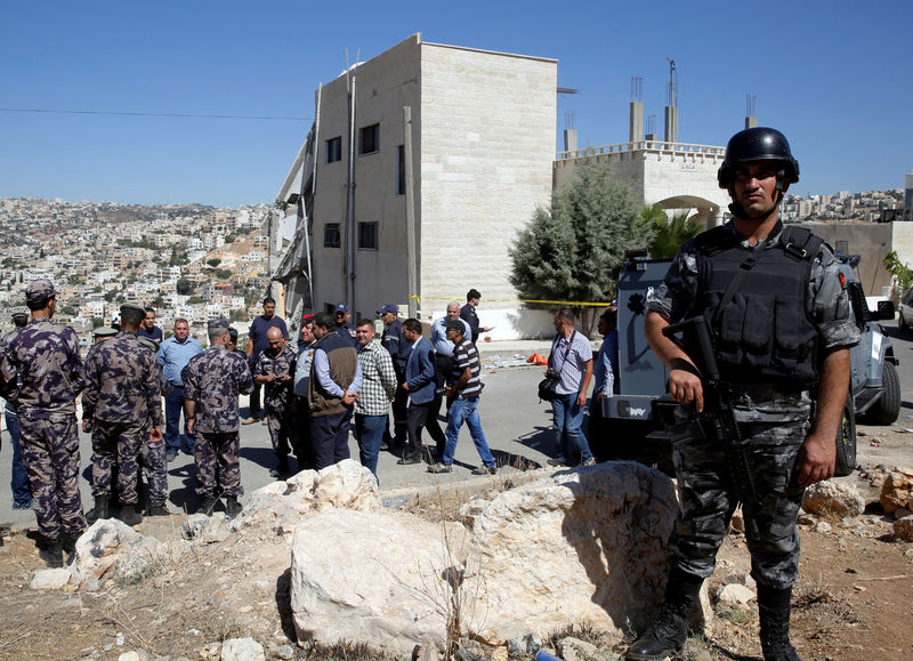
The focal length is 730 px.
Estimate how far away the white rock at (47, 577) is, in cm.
471.5
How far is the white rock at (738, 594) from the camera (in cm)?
366.6
